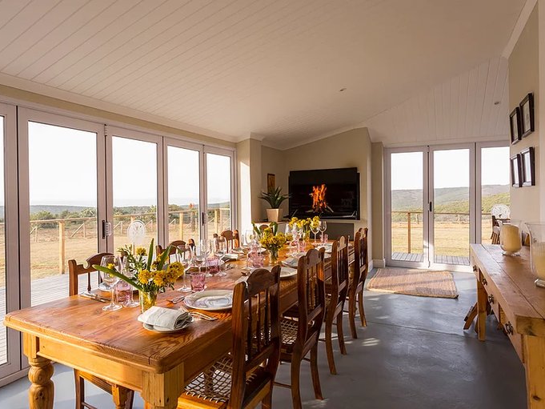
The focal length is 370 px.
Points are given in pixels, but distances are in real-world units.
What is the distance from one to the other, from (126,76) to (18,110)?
896 millimetres

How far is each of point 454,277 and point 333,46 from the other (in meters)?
4.64

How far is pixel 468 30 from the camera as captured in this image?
12.1 feet

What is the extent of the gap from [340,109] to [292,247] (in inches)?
101

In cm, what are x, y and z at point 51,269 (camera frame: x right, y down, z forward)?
(-199, 58, 326)

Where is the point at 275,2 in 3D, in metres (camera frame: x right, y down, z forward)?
(0.02, -1.42, 2.63)

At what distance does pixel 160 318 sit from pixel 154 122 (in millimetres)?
3202

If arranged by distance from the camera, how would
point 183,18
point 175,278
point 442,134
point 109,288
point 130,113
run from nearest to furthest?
point 175,278 < point 109,288 < point 183,18 < point 130,113 < point 442,134

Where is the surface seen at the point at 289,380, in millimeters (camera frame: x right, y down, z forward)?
(122, 1319, 2802)

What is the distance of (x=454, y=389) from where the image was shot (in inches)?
106

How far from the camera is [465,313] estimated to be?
14.5ft

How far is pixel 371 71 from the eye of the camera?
168 inches

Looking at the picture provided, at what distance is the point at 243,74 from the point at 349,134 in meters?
3.43

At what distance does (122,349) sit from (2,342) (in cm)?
218

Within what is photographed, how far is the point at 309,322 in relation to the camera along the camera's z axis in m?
2.38

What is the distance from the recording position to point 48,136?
3.16m

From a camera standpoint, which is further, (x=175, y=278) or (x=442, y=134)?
(x=442, y=134)

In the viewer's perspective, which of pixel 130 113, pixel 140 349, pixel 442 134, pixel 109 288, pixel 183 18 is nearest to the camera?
pixel 140 349

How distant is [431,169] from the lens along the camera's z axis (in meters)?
6.99

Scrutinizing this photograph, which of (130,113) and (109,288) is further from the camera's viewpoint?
(130,113)

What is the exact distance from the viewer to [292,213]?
692 cm

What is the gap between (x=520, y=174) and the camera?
3.44m

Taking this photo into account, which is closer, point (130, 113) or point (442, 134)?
point (130, 113)
